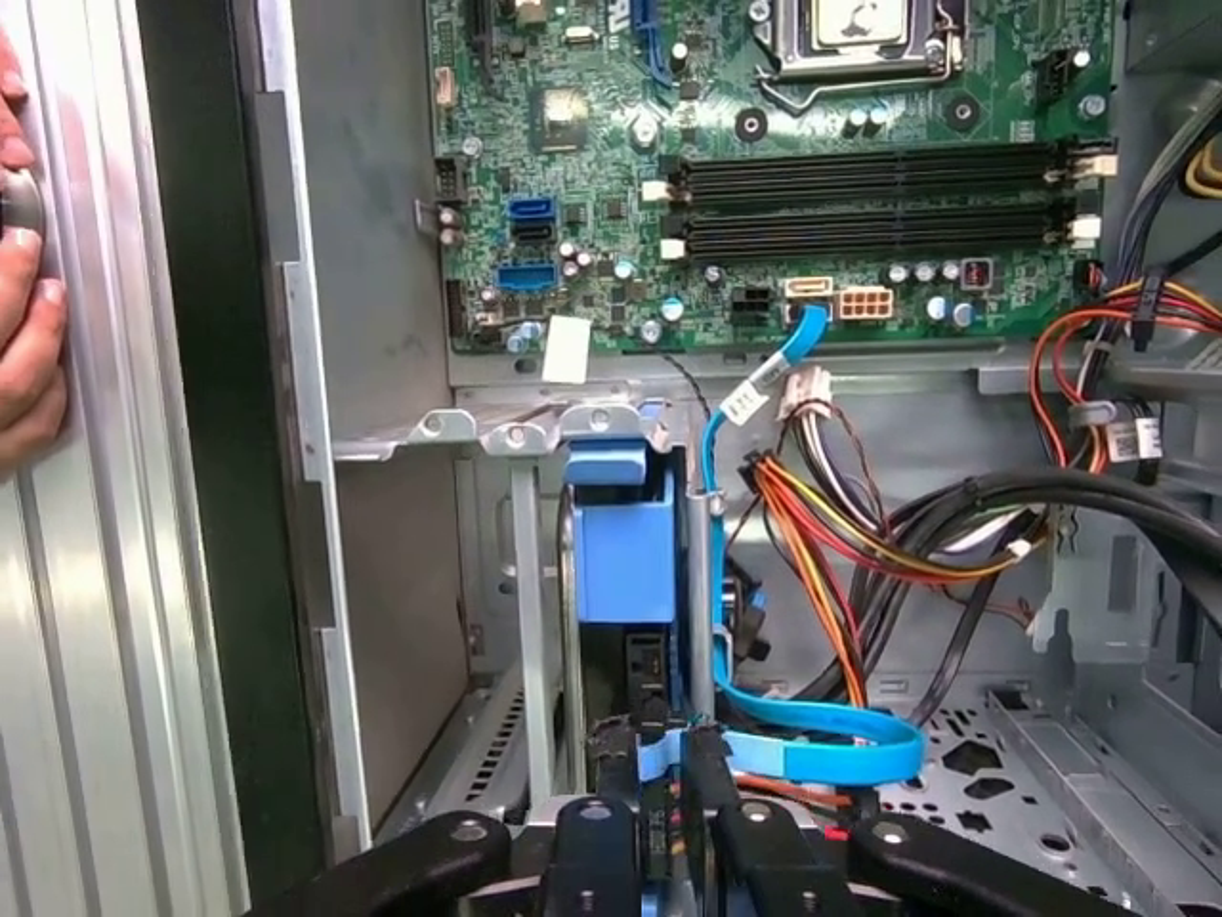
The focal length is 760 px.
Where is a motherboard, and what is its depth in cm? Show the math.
Position in the image: (673, 172)
Endpoints: (438, 176), (1106, 176)
Span in pixels = 1106 - 438 = 668 px
True span ≈ 24.0 cm
Depth = focal length · true span / span in pixels = 760 · 24.0 / 668 = 27.3 cm
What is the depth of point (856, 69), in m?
0.271
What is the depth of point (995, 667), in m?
0.318
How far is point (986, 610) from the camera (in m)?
0.313
